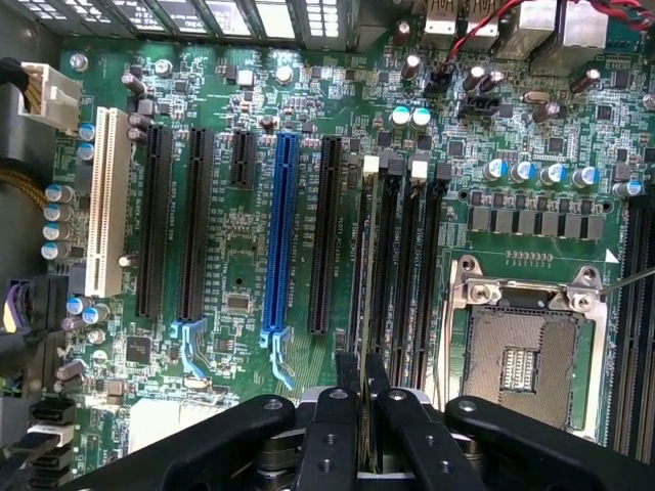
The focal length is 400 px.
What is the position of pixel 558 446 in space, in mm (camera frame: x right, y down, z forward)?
(49, 42, 84)

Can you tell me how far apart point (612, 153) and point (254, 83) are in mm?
171

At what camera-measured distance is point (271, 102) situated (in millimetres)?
192

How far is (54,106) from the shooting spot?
177 mm

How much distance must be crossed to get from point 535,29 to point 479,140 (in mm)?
48

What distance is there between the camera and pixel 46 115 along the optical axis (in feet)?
0.568

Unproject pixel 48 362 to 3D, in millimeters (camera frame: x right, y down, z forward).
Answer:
(-130, 53, 186)

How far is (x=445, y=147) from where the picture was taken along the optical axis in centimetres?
18.9

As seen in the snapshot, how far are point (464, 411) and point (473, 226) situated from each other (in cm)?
10.2

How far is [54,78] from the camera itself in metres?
0.175

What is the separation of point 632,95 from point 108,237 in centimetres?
25.0

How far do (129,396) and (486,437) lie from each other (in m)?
0.171

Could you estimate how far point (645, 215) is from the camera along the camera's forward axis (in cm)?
18.2

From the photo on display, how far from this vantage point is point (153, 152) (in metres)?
0.185

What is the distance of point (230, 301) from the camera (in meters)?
0.194

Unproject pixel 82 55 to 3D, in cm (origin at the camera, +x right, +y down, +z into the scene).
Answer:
(-11.8, -9.4, 19.3)

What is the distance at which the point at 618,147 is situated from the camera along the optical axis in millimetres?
186

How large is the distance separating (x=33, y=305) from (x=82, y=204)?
0.052 metres
